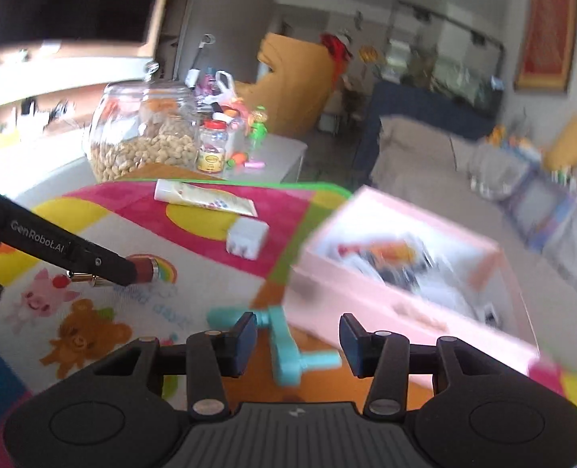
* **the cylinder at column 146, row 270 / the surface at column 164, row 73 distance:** 10.3 ft.
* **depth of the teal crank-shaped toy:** 0.6 ft.
